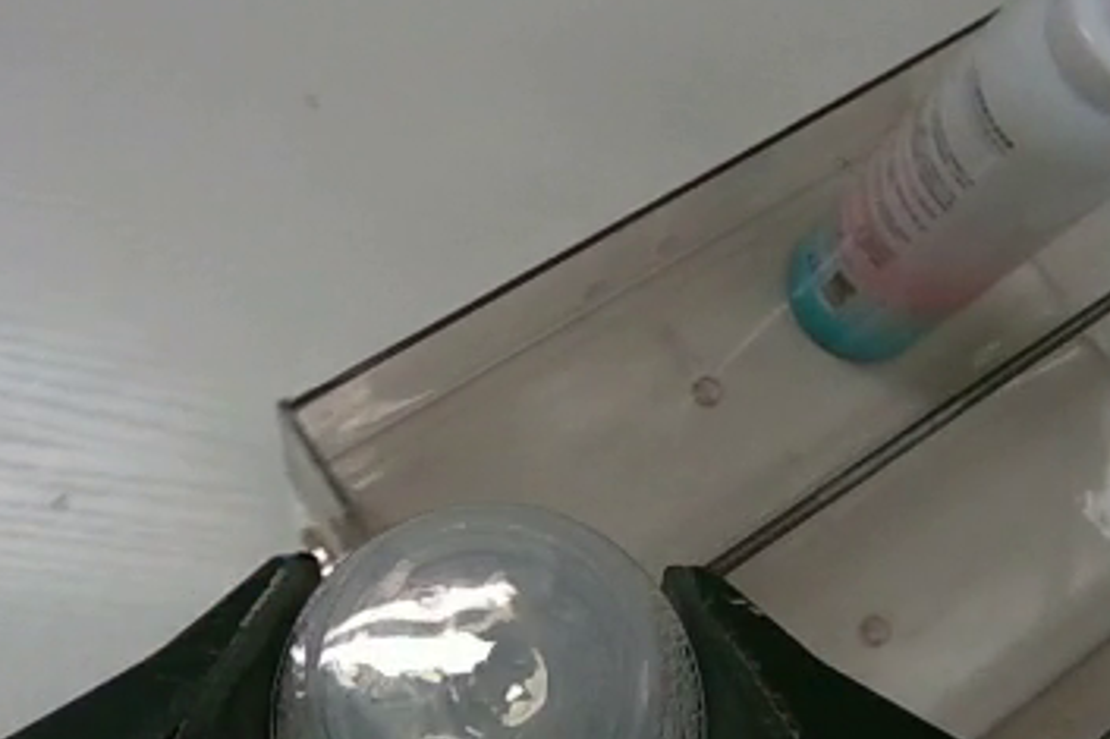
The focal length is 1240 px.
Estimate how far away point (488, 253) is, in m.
0.346
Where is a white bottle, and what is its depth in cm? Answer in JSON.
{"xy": [1086, 73], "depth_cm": 22.7}
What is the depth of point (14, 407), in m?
0.315
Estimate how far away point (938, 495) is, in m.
0.343
